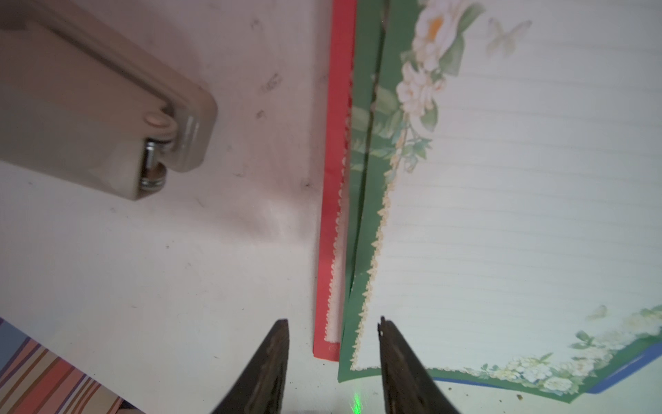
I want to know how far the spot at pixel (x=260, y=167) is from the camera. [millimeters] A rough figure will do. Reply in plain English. About 97mm.
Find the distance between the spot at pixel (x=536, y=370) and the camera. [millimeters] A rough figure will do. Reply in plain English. The camera is 158mm from the spot at pixel (x=536, y=370).
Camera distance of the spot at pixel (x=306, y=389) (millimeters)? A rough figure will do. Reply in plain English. It's 206mm away.
